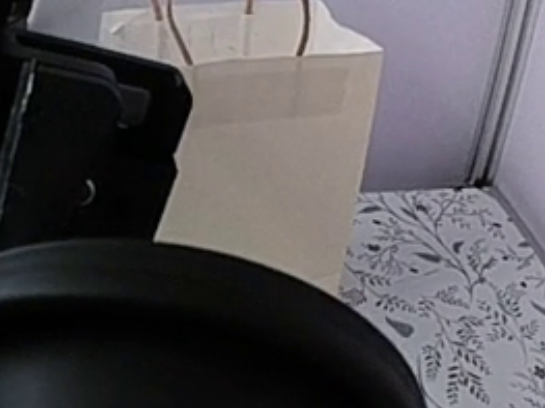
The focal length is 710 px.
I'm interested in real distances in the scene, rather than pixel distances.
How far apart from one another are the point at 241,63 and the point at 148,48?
0.07 meters

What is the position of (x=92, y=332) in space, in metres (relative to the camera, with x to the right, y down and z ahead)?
(-0.021, 0.015, 0.079)

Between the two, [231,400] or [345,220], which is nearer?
[231,400]

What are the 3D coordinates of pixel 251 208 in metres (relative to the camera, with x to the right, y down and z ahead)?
(-0.016, 0.003, 0.541)

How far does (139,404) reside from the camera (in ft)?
0.24

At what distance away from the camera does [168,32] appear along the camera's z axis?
498mm

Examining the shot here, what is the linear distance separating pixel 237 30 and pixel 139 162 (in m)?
0.37

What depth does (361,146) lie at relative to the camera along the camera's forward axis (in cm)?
54.9

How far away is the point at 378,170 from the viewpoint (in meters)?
0.91

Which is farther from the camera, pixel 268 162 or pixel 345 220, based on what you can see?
pixel 345 220

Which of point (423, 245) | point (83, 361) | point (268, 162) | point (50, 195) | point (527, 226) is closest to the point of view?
point (83, 361)

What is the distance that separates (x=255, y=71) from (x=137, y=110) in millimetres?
316

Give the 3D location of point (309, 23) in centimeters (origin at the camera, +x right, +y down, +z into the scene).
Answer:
(3.0, -13.2, 51.0)

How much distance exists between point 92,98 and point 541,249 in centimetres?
75.5

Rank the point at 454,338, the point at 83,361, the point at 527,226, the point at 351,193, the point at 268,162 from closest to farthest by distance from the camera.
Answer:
the point at 83,361 → the point at 268,162 → the point at 351,193 → the point at 454,338 → the point at 527,226

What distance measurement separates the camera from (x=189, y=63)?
0.45m

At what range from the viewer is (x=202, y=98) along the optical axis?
1.544ft

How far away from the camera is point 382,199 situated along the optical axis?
83.1cm

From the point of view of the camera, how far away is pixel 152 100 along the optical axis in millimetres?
168

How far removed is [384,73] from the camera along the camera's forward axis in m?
0.83

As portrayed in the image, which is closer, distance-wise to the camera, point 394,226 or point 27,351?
point 27,351

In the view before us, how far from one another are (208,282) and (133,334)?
0.01 m
